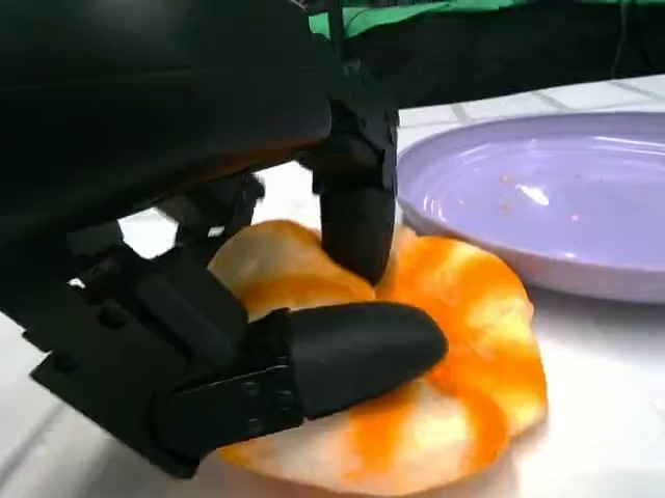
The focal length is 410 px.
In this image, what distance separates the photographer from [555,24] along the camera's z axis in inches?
25.02

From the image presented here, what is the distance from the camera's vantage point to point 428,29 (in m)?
0.657
